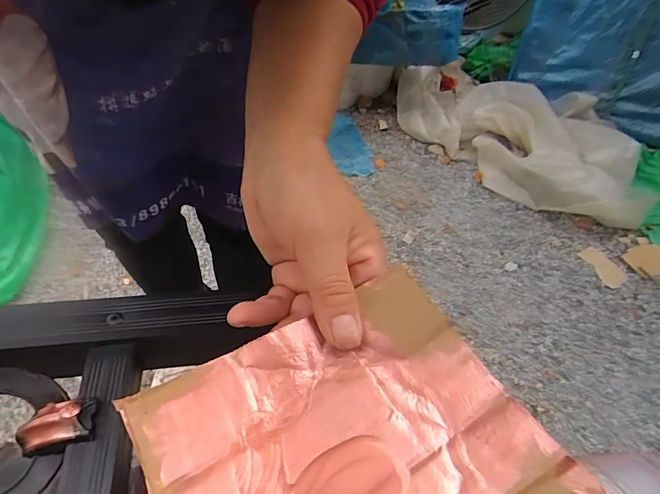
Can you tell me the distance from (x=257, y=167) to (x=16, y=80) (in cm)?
25.7

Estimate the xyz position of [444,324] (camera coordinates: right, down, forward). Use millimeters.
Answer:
(57, 38, 218)

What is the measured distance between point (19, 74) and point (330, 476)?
1.264 ft

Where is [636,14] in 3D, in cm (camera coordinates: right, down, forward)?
(83.5, -63.6, 121.5)

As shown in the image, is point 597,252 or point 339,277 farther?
point 597,252

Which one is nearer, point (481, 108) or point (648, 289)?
point (648, 289)

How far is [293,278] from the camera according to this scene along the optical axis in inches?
10.15

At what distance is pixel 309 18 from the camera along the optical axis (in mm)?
269

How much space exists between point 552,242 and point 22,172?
4.766 ft

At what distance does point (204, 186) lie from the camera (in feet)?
1.705

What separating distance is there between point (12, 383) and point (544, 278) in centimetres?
116.8

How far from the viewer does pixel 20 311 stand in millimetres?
254

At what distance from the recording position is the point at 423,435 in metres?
0.196

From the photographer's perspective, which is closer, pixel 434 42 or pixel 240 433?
pixel 240 433

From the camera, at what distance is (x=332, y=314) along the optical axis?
0.213m

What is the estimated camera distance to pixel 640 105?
1.320 metres

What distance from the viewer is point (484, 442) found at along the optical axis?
0.623 ft

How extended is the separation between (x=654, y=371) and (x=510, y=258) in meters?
0.410

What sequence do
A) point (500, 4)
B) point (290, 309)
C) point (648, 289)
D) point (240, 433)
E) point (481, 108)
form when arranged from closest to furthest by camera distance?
1. point (240, 433)
2. point (290, 309)
3. point (648, 289)
4. point (481, 108)
5. point (500, 4)

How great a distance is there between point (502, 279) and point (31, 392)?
1094 millimetres

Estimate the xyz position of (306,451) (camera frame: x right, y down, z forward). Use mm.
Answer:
(-11, 92, 196)

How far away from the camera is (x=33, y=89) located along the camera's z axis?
356 mm

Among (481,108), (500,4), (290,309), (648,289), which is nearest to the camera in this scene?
(290,309)
